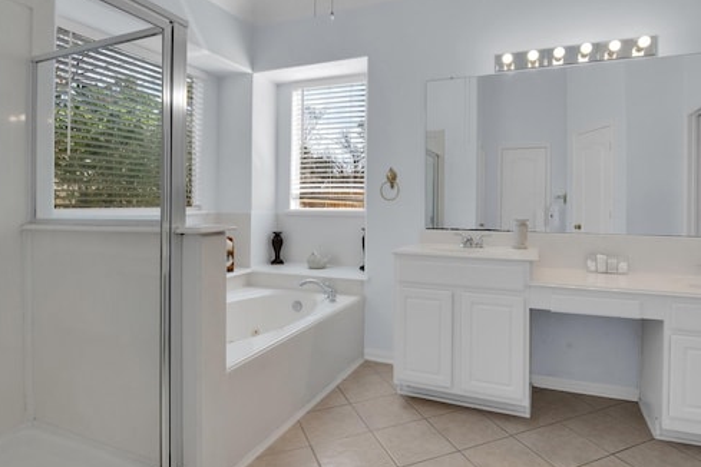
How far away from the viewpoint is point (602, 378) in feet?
9.44

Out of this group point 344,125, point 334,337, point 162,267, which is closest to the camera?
point 162,267

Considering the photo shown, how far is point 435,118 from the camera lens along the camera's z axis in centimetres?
315

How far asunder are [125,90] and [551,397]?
2.88 meters

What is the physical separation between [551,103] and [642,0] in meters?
0.76

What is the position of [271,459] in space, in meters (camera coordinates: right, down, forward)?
(-0.36, 1.03, 2.18)

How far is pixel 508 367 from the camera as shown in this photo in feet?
8.24

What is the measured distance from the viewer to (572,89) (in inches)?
109

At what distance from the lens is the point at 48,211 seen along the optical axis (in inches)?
81.2

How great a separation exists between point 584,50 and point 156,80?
243 centimetres

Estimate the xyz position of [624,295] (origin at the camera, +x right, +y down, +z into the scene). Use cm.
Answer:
(136, 30, 227)

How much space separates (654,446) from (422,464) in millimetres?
1172

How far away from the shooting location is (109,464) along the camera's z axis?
191cm

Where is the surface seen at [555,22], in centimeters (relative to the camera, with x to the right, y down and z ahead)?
(130, -134, 281)

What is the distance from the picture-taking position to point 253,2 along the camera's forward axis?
11.7 ft

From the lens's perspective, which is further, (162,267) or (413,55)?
(413,55)

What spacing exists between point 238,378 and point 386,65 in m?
2.36

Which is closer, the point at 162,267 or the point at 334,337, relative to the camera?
the point at 162,267

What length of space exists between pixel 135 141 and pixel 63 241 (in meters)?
0.58

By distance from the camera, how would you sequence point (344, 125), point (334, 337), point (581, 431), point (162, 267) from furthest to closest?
point (344, 125) → point (334, 337) → point (581, 431) → point (162, 267)

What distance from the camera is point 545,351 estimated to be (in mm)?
3012

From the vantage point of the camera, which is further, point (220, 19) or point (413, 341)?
point (220, 19)

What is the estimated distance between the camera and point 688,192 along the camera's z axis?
2.56 metres
